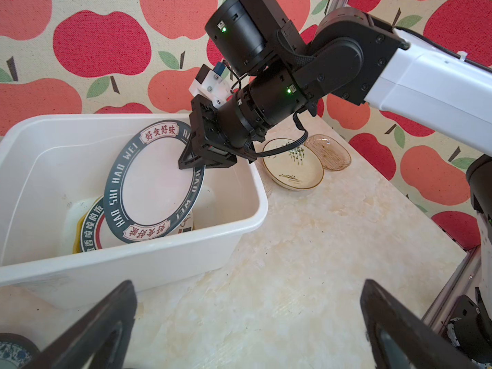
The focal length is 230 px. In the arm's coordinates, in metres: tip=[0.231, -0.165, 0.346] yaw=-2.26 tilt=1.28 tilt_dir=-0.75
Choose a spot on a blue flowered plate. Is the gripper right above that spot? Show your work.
Blue flowered plate: at (0, 350)
Going straight down, the gripper lands: below the image
Offset right in the image: about -0.254 m
Offset up in the image: about 0.027 m
Image right, in the arm's axes = (cos(yaw), sin(yaw)) = (cos(-2.26), sin(-2.26)) = (-0.636, -0.772)
Image up, in the arm's axes = (-sin(yaw), cos(yaw)) = (0.772, -0.636)
Move = offset right * image right + offset up * image up = -0.254 * (-0.636, -0.772) + 0.027 * (0.772, -0.636) = (0.182, 0.179) m
Target = tip + move = (0.231, -0.165) + (0.182, 0.179) = (0.413, 0.014) m
Length of the move = sqrt(0.182^2 + 0.179^2) = 0.255 m
Lined up (within 0.02 m)? 0.255 >= 0.02, so no
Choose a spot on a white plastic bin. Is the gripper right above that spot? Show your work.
White plastic bin: at (42, 182)
Going straight down, the gripper lands: below the image
Offset right in the image: about -0.276 m
Offset up in the image: about 0.206 m
Image right, in the arm's axes = (cos(yaw), sin(yaw)) = (cos(-2.26), sin(-2.26)) = (-0.636, -0.772)
Image up, in the arm's axes = (-sin(yaw), cos(yaw)) = (0.772, -0.636)
Move = offset right * image right + offset up * image up = -0.276 * (-0.636, -0.772) + 0.206 * (0.772, -0.636) = (0.335, 0.082) m
Target = tip + move = (0.231, -0.165) + (0.335, 0.082) = (0.566, -0.083) m
Length of the move = sqrt(0.335^2 + 0.082^2) = 0.345 m
Lined up (within 0.02 m)? 0.345 >= 0.02, so no
